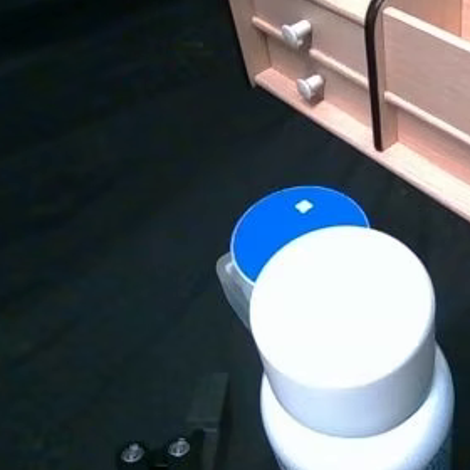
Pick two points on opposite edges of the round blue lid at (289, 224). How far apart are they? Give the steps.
True size ≈ 5.0 cm
Edge pixels: (232, 251), (348, 197)
Apparent size = sqrt((348 - 232)^2 + (251 - 197)^2) = 128 px
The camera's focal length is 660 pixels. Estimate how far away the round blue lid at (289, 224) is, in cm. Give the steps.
Depth = focal length * true size / apparent size = 660 * 5.0 / 128 = 25.8 cm
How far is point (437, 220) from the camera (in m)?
0.32
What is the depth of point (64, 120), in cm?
41.3
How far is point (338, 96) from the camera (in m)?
0.37
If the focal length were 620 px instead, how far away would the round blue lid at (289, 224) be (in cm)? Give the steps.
Depth = focal length * true size / apparent size = 620 * 5.0 / 128 = 24.2 cm
